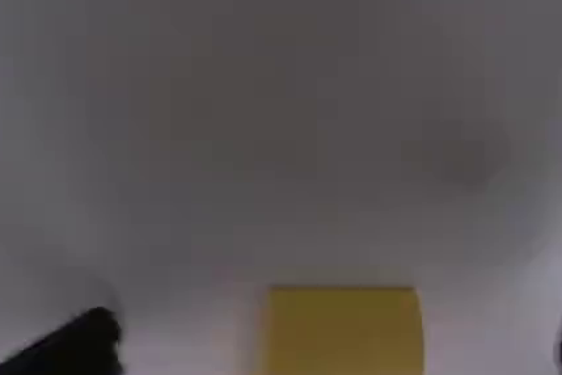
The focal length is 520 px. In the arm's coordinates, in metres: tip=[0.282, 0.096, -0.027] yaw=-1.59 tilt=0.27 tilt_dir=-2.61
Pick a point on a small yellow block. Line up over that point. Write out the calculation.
Small yellow block: at (341, 357)
Where the gripper would land: (336, 293)
Offset right in the picture ~ -0.001 m
Offset up in the picture ~ -0.009 m
Picture right, in the arm's axes = (cos(yaw), sin(yaw)) = (cos(-1.59), sin(-1.59)) = (-0.019, -1.000)
Picture up, in the arm's axes = (-sin(yaw), cos(yaw)) = (1.000, -0.019)
Move = offset right * picture right + offset up * picture up = -0.001 * (-0.019, -1.000) + (-0.009) * (1.000, -0.019) = (-0.009, 0.001) m
New position = tip + move = (0.282, 0.096) + (-0.009, 0.001) = (0.273, 0.097) m
Distance to move = sqrt((-0.009)**2 + 0.001**2) = 0.009 m
Lined up to begin with (within 0.02 m)? 0.009 < 0.02, so yes
